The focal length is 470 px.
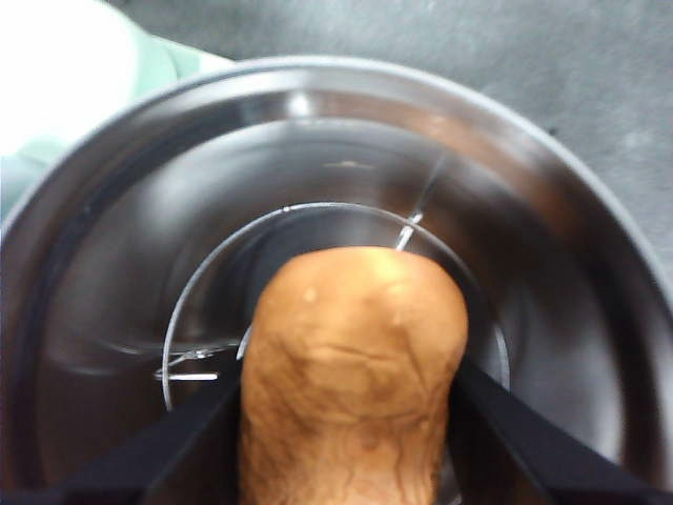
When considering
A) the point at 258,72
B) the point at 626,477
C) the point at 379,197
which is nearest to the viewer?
the point at 626,477

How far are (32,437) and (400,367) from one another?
84 millimetres

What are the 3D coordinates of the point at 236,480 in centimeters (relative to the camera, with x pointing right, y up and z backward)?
(-2.3, -4.8, -9.9)

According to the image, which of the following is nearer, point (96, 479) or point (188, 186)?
point (96, 479)

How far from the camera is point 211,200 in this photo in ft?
0.431

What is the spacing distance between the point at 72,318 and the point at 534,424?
0.112 m

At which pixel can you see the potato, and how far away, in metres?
(352, 390), 0.088 metres

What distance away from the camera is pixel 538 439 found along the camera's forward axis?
7.9 centimetres

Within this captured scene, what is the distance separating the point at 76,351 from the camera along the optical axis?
122mm

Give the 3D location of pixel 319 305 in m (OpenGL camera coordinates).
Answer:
(-0.005, -0.011, -0.091)

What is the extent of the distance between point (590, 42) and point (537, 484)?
22.4 centimetres

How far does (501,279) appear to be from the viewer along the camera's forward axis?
0.135 meters

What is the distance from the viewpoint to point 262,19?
238 millimetres

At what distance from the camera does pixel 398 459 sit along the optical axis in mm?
89

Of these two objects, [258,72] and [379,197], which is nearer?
[258,72]

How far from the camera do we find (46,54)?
0.145 m

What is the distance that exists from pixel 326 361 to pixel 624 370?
85 mm

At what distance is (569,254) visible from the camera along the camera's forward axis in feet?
0.413
